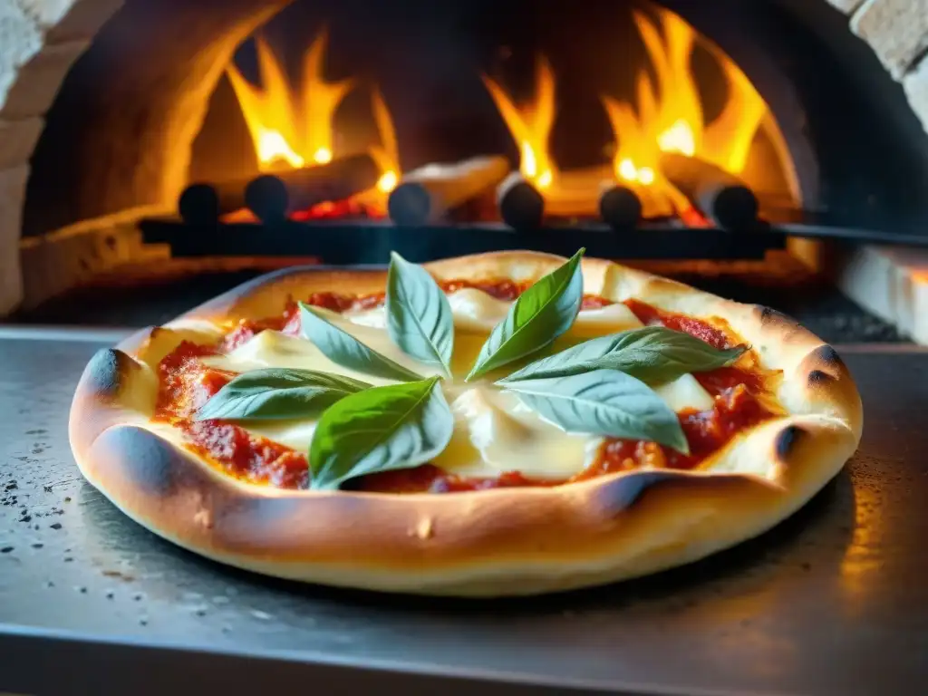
Distance of the pizza crust from the lens, in mm? A rough figure will do.
529
depth check: the spot at <576, 565> beyond the pizza?
no
Is the spot at <910, 447> farther from the camera than the spot at <927, 538>, or is it the other way around?
spot at <910, 447>
Give me the range from the camera to the spot at <514, 459>. I need it in mm. A rough figure will do.
581
